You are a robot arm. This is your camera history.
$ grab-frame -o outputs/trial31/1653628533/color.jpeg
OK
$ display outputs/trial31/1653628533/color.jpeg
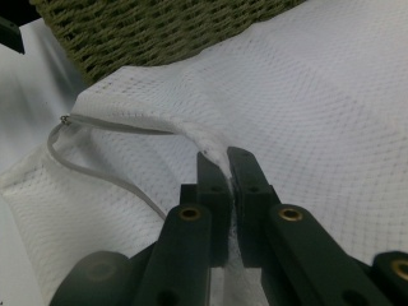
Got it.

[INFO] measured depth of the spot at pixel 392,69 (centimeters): 23.1
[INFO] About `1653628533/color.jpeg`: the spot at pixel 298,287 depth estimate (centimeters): 5.2
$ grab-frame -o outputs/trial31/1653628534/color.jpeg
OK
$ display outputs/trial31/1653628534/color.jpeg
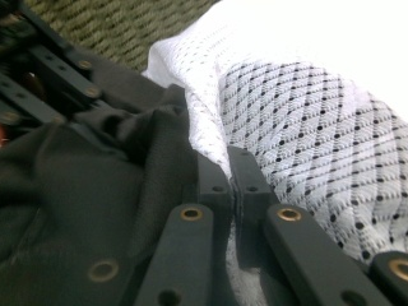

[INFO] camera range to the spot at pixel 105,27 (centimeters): 26.4
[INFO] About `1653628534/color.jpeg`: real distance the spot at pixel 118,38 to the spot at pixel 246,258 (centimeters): 26.4
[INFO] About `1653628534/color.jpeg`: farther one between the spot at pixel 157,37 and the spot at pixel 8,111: spot at pixel 157,37
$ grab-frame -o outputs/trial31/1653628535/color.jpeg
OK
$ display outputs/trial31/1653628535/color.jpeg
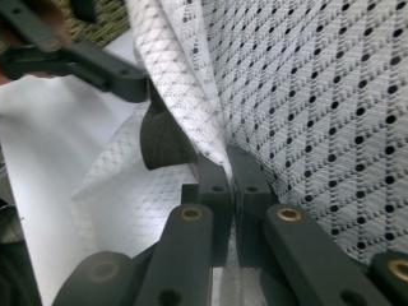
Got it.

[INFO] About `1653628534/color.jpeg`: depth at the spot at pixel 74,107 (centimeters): 18.1
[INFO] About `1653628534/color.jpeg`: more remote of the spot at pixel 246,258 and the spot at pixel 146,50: spot at pixel 146,50
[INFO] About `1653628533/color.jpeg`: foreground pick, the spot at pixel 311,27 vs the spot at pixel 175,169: spot at pixel 175,169
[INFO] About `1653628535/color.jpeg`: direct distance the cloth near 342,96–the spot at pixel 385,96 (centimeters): 1.4
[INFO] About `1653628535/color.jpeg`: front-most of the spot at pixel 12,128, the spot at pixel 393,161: spot at pixel 393,161
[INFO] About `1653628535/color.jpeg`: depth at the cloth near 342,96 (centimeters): 10.8
